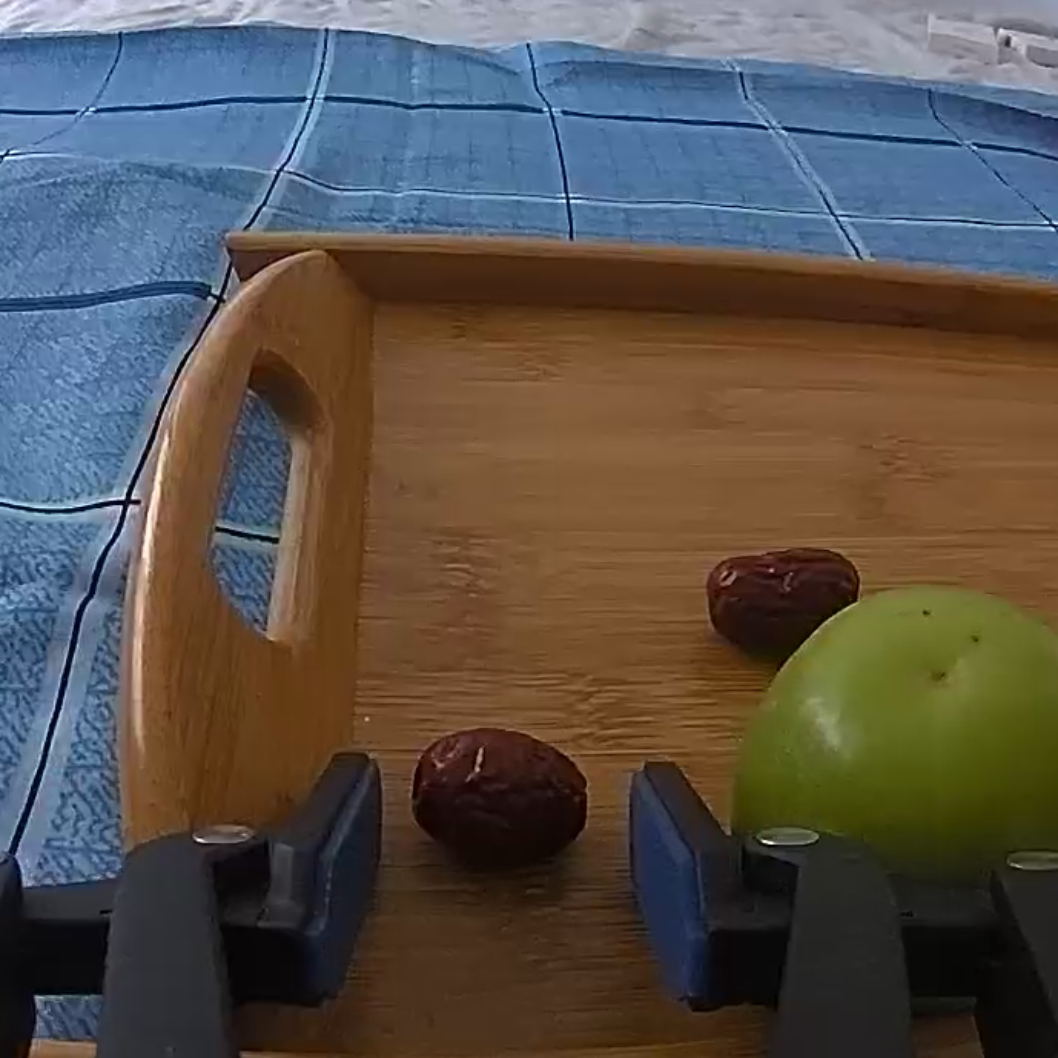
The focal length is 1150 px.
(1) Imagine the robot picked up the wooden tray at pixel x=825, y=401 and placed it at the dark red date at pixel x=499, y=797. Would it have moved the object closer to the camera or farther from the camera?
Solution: Closer.
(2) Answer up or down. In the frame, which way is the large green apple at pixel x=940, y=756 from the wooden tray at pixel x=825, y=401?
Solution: Down.
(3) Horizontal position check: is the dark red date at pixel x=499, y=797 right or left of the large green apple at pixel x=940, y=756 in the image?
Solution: Left.
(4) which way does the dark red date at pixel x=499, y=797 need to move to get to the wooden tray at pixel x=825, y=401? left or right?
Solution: Right.
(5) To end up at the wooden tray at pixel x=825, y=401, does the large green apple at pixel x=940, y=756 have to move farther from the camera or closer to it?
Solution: Farther.
